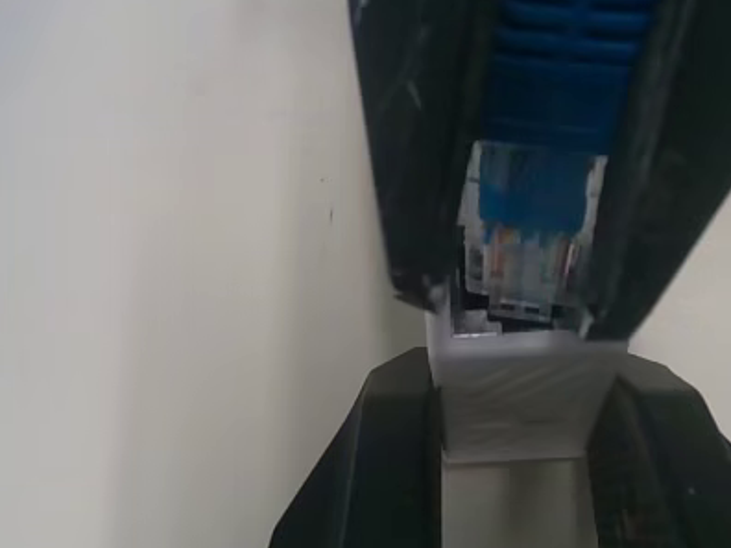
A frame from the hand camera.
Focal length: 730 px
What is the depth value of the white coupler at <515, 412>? 8.4 centimetres
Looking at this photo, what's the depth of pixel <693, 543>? 5.7 centimetres
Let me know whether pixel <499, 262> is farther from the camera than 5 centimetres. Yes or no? Yes
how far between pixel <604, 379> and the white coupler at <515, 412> 1.1 centimetres
